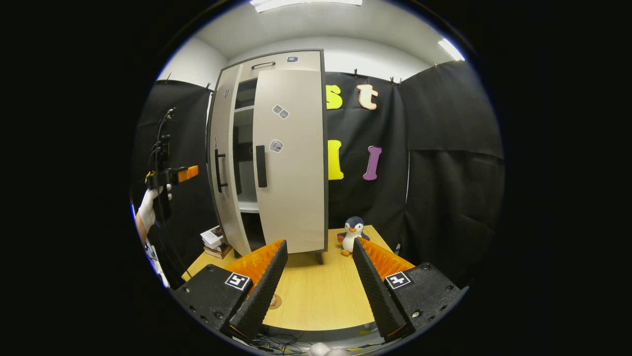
Query: Along the viewing direction, how far away is the spot at pixel (426, 200), in cm? A rough figure will do.
Result: Roughly 103 centimetres
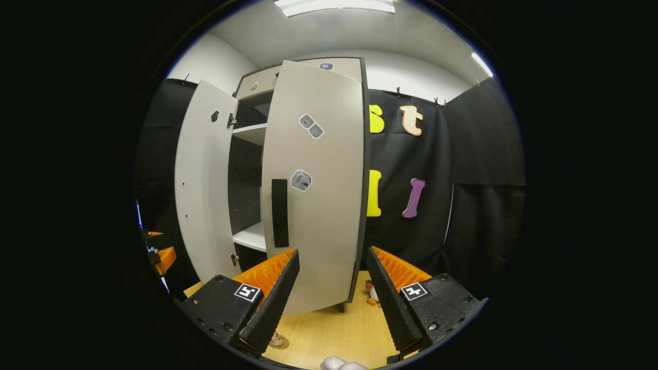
Query: Along the viewing direction, how far away is the spot at pixel (409, 251), in cm? A rough figure will do.
Result: Roughly 98 centimetres
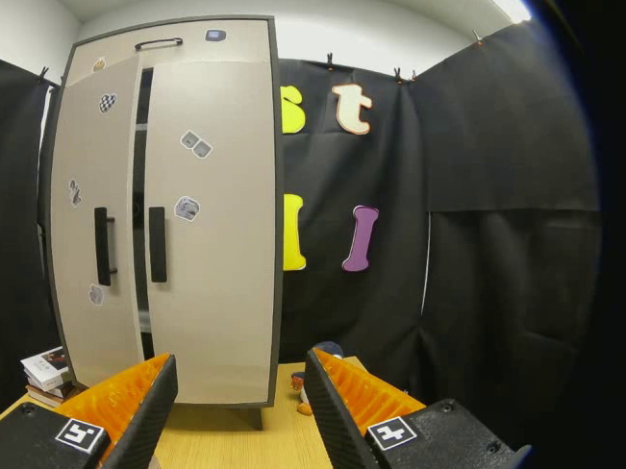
Query: Along the viewing direction, how far away is the spot at pixel (412, 112), in cm? A rough figure will do.
Result: Roughly 133 centimetres
